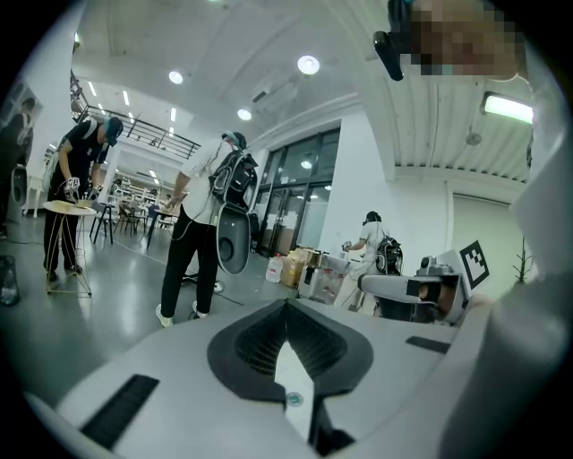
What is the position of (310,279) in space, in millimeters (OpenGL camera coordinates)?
(349, -696, -1843)

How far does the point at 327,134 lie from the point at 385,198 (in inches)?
120.69

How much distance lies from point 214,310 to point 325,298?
165.9 centimetres

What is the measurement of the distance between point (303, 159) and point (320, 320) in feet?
16.12

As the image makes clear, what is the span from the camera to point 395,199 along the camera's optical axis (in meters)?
2.05

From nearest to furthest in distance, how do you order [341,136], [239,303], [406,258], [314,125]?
[239,303] < [406,258] < [341,136] < [314,125]

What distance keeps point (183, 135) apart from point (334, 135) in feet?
17.13

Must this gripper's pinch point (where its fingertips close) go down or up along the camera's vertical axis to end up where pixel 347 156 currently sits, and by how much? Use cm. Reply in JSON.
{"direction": "up", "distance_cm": 182.2}

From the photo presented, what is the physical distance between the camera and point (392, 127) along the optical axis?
130.0cm

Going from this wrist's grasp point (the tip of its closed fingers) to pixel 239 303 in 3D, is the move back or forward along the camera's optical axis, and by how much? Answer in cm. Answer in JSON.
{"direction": "forward", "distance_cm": 136.5}

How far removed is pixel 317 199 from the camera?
3688 millimetres

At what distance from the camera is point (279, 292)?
2.05 meters

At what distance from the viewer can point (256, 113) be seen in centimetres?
384.1

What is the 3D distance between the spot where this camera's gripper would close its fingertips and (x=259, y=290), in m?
2.09

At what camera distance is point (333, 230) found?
9.105 feet

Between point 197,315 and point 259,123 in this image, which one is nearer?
point 197,315

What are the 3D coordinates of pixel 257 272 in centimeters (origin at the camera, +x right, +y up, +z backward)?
(-59.0, -90.1, -275.0)

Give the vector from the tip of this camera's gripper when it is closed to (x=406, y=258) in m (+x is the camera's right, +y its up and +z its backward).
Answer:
(1.971, -0.415, -1.667)

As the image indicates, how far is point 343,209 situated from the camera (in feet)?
8.93

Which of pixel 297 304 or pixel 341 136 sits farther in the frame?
pixel 341 136

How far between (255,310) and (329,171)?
4019 mm

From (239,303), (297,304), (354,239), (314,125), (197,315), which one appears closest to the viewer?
(297,304)

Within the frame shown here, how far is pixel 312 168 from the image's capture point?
3.92 m

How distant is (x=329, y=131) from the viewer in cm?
380.6

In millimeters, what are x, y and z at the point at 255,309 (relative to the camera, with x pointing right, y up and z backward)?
(-21, -57, -88)

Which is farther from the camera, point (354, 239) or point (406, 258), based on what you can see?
point (354, 239)

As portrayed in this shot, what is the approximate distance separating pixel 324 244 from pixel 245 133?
540.2 centimetres
